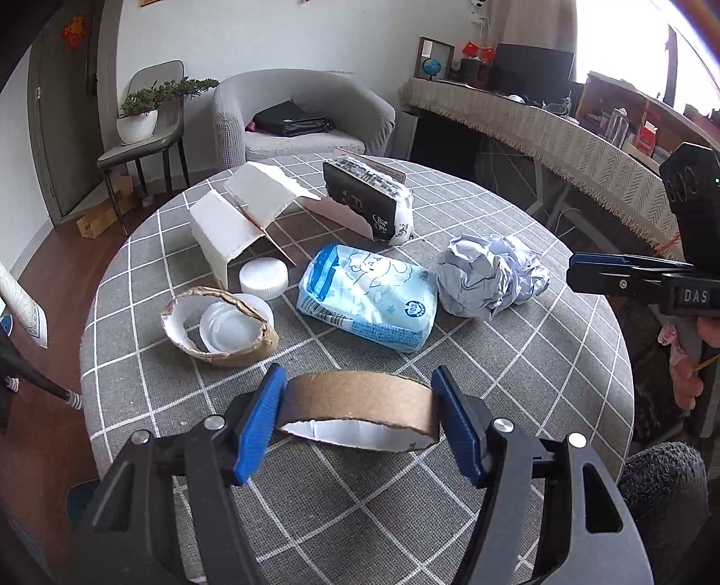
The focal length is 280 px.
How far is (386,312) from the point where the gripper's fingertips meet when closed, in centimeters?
3.4

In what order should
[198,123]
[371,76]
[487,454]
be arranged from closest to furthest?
[487,454] < [198,123] < [371,76]

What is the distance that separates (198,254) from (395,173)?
0.535 feet

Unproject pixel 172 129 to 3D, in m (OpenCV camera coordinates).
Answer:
(-0.877, -0.797, 0.905)

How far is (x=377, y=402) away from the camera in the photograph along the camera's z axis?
0.296ft

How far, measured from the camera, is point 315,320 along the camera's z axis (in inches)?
6.05

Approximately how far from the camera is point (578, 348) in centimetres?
16.1

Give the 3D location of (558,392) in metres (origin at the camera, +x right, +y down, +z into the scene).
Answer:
(0.128, 0.060, 0.134)

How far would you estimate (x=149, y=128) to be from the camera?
0.83 meters

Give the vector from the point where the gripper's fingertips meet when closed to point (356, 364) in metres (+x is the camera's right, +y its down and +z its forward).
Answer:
(0.000, -0.001, 0.008)

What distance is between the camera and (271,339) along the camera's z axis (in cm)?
12.0

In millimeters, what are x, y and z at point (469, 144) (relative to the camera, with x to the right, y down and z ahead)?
(675, -930, 1392)

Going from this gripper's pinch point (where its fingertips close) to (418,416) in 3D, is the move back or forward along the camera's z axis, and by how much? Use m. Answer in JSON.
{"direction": "back", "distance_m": 0.039}

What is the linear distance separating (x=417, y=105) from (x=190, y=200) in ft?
4.99

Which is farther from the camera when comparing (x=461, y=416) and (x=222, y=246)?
(x=222, y=246)

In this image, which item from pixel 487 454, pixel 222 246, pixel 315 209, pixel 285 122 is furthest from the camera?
pixel 285 122

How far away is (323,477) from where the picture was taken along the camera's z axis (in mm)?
97

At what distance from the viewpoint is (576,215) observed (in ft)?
2.65

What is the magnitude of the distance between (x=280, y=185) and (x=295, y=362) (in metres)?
0.10

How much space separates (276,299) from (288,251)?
4.8 centimetres

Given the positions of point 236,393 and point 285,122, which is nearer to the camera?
point 236,393

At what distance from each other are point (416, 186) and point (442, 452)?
29.5cm

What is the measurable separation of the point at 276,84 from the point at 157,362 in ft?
4.85

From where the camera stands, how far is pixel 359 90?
0.98 m

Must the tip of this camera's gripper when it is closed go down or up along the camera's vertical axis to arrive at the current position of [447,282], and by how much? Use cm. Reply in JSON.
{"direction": "up", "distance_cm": 4.4}

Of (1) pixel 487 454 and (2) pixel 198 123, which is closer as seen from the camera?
(1) pixel 487 454

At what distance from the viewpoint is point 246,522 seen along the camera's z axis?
0.08 metres
